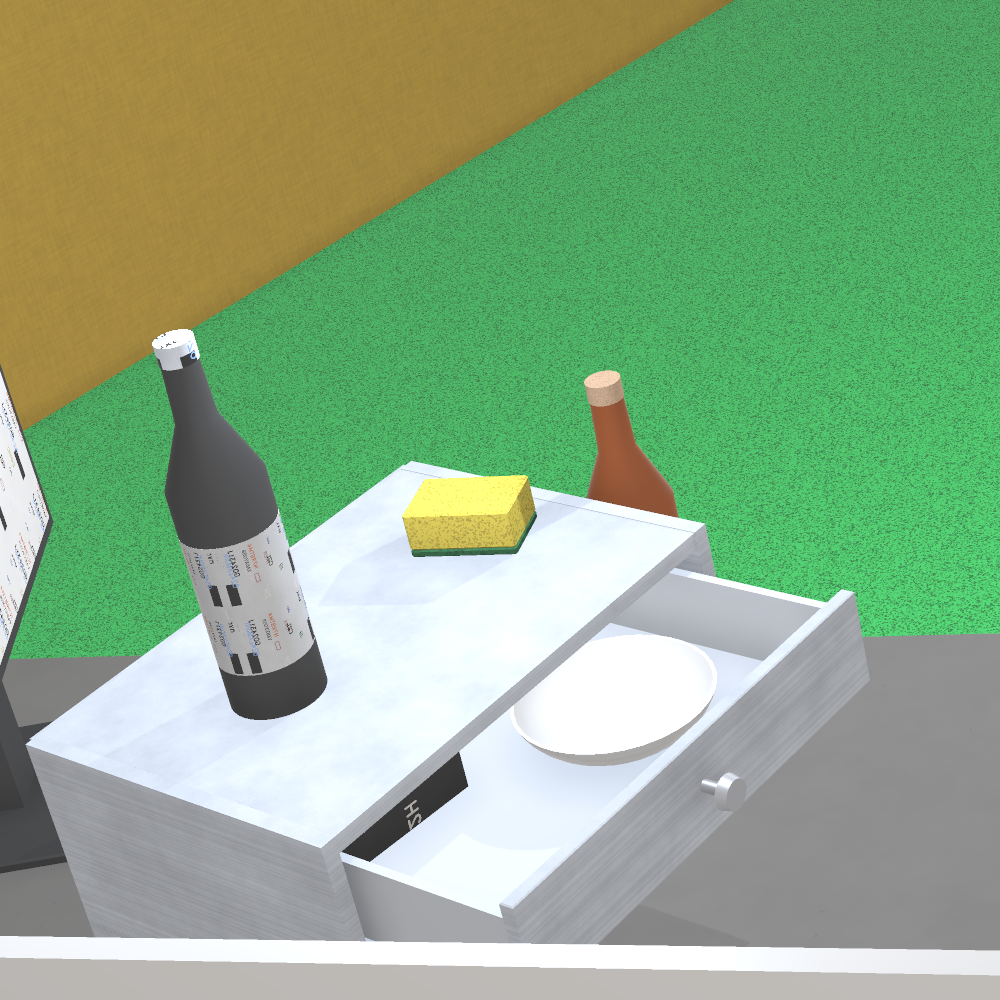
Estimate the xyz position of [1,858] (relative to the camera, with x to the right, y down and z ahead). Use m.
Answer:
(-0.425, 0.306, 2.276)

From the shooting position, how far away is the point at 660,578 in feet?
6.804

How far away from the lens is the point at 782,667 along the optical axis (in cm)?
194.7

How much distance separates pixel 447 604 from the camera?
2.083 meters

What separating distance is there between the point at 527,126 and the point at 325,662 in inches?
152.08

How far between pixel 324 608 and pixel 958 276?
2776mm

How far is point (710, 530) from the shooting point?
13.428 ft

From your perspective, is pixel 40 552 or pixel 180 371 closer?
pixel 180 371

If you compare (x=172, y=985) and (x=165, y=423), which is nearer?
(x=172, y=985)

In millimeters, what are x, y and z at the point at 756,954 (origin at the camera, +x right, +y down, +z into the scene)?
(140, 247, 1450)

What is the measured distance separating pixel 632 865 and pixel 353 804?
200 millimetres

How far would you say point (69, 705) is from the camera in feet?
8.190

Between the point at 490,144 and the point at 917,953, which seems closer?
the point at 917,953

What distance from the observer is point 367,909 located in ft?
6.155

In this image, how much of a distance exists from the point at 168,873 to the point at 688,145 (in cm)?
370.1

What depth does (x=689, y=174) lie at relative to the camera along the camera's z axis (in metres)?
5.355

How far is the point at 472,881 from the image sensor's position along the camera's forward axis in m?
1.923
